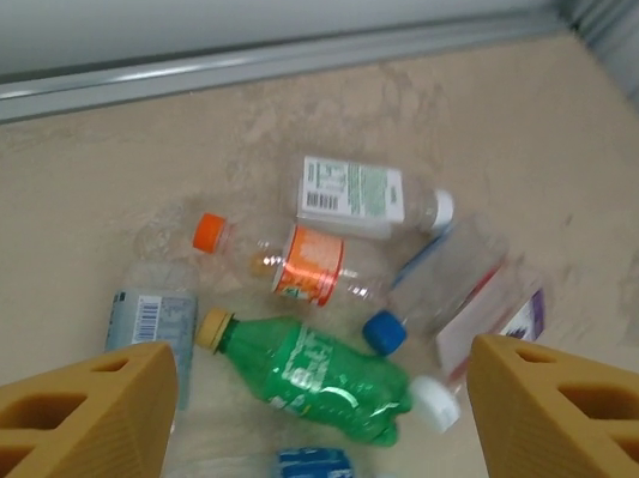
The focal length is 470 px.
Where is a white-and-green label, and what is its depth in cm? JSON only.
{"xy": [355, 198], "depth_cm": 41.4}
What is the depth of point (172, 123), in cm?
44.9
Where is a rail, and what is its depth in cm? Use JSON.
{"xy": [247, 58], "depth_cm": 52.0}
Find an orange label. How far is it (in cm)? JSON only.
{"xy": [309, 265], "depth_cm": 35.5}
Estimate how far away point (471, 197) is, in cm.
49.8
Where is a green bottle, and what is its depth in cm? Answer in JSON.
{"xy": [320, 364], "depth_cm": 32.0}
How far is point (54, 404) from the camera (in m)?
0.072
